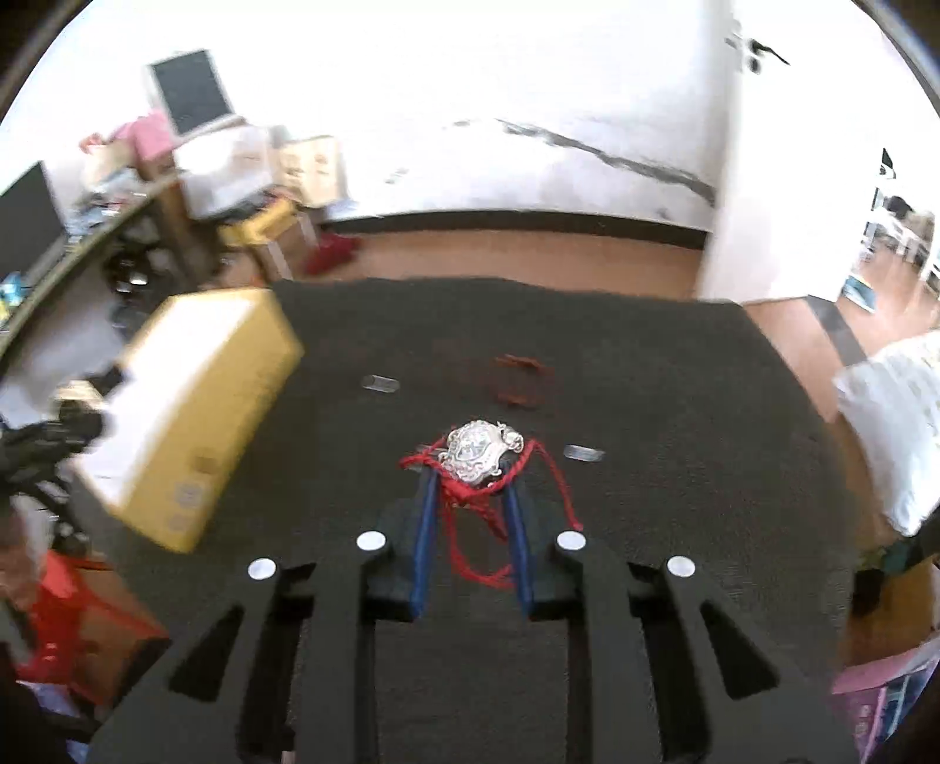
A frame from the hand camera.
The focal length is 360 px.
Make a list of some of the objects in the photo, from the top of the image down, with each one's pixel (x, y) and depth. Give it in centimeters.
- cardboard box: [309, 169]; 130.2 cm
- cardboard box: [286, 256]; 138.1 cm
- clear plastic piece: [380, 384]; 39.2 cm
- clear plastic piece: [571, 451]; 31.2 cm

